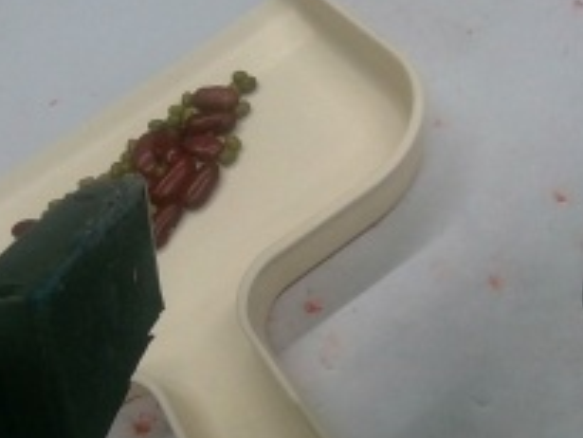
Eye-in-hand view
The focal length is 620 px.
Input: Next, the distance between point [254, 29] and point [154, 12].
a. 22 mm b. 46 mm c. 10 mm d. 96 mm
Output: b
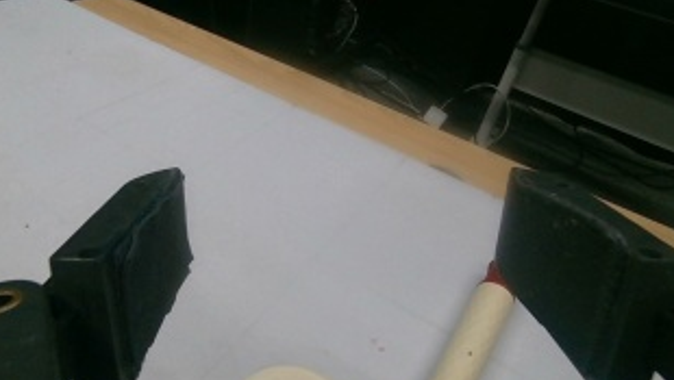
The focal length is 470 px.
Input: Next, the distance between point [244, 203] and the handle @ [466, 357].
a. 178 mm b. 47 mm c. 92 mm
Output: a
